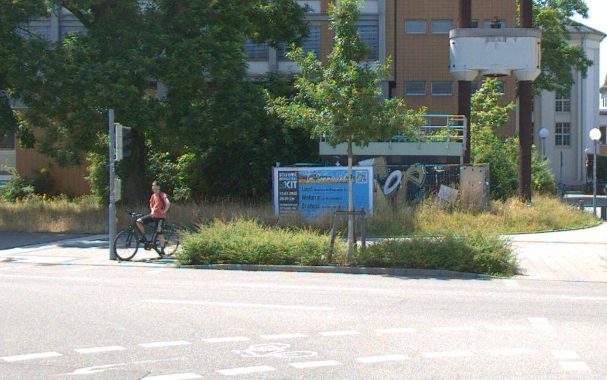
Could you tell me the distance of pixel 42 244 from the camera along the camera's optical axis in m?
28.1

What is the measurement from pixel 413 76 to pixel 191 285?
4224 centimetres

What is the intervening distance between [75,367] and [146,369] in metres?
0.68

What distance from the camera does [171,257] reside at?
2406cm

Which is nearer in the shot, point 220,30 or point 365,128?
point 365,128

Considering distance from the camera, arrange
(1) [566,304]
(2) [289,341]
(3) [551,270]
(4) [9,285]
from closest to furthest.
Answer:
(2) [289,341] < (1) [566,304] < (4) [9,285] < (3) [551,270]

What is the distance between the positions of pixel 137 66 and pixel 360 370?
2436 cm

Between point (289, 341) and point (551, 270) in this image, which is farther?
point (551, 270)

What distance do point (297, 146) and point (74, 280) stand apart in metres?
21.5

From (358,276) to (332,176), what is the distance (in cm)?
1130

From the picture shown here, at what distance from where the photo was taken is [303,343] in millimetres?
10493

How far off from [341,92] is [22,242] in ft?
43.0

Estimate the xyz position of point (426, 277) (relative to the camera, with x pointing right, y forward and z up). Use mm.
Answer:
(2509, 19164, -1697)

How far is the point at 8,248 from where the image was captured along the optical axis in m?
27.3

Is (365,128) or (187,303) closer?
(187,303)

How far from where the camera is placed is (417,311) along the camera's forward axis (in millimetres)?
13440

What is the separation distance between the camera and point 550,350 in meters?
9.77

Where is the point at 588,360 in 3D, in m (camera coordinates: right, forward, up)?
(2.81, 9.11, -1.61)

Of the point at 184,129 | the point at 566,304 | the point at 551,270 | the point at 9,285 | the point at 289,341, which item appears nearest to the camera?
the point at 289,341

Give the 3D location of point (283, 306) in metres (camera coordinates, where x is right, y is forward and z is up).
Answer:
(-0.29, 14.01, -1.64)

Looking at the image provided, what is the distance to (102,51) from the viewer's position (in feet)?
109

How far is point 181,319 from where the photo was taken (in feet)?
40.9

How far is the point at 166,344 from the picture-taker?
10.4 meters
